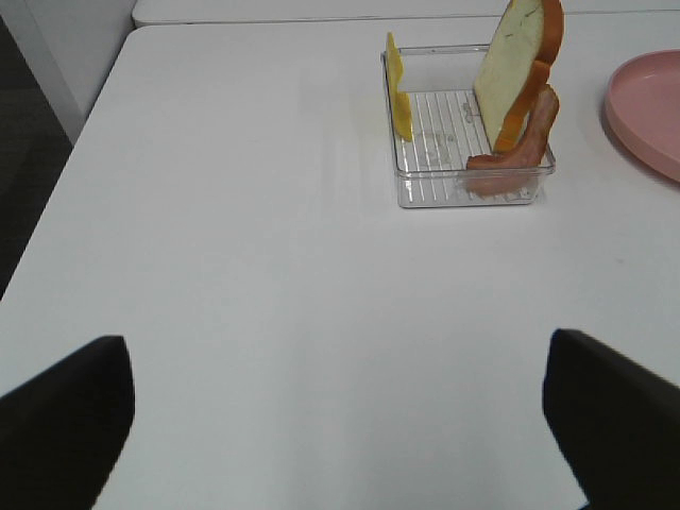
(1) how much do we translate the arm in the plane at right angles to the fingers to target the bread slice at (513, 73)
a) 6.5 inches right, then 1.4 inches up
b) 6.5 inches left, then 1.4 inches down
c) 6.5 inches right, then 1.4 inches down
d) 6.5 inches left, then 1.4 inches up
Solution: a)
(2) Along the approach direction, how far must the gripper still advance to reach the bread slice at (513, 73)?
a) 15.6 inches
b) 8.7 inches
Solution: a)
